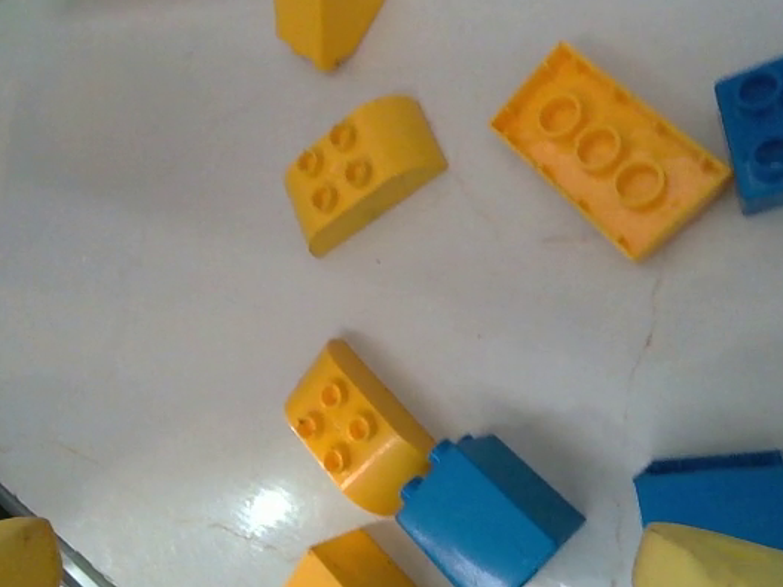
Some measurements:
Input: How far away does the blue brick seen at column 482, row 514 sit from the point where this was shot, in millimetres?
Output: 162 mm
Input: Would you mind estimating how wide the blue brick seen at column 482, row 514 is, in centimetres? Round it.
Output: 4 cm
